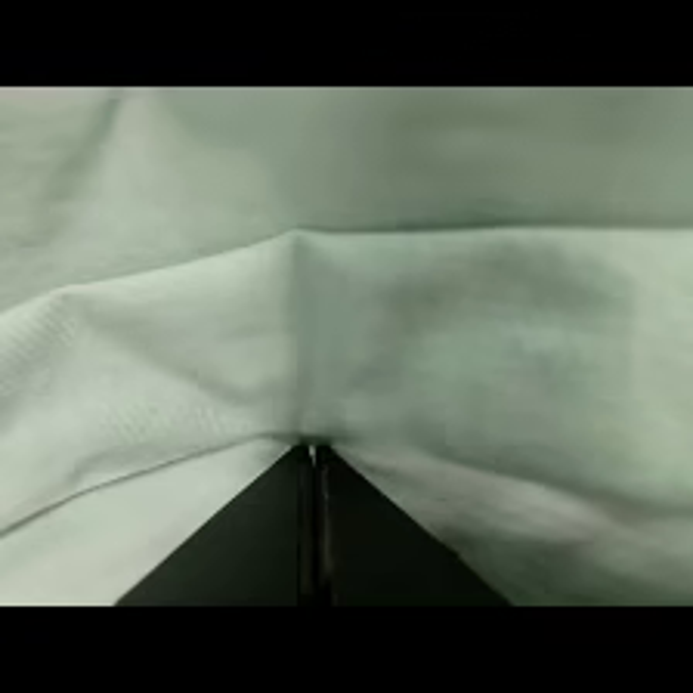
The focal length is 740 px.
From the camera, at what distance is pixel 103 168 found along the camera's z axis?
14.8 centimetres

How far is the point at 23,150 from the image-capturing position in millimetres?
144

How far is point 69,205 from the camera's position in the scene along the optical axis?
0.149m

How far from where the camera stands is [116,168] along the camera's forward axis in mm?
148

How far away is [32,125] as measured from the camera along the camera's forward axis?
0.144m
